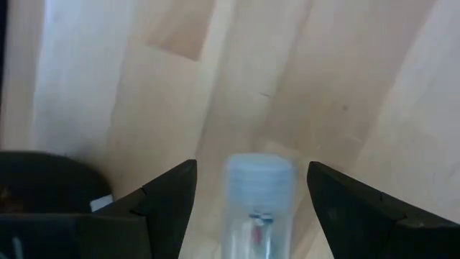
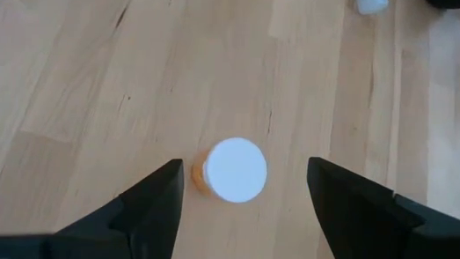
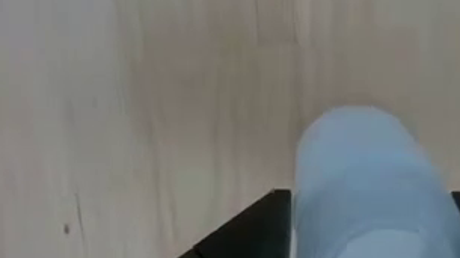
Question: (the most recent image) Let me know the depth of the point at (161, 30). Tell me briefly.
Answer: 13 centimeters from the camera.

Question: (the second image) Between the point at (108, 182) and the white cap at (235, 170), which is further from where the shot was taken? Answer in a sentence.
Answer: I'd go with the point at (108, 182).

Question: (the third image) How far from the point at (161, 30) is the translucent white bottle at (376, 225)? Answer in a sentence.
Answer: That's roughly 8 centimeters.

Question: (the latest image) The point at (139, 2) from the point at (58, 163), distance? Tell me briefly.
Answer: Close to 5 centimeters.

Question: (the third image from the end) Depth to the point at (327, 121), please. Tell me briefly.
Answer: Depth: 11 centimeters.

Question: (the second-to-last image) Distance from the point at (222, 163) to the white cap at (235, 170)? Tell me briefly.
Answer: Roughly 1 centimeter.

